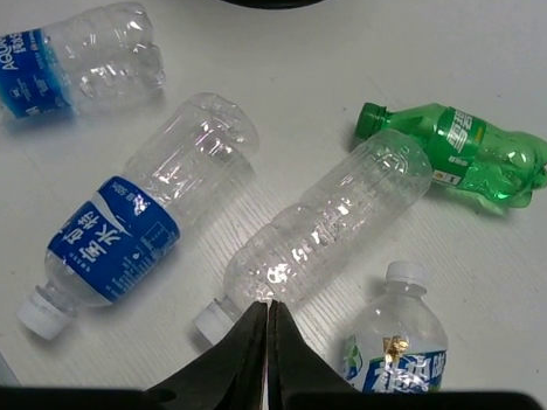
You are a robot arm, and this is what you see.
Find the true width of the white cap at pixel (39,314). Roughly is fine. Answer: 2 cm
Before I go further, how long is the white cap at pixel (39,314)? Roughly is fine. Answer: 3 cm
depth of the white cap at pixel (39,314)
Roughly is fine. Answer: 29 cm
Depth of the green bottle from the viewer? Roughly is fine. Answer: 36 cm
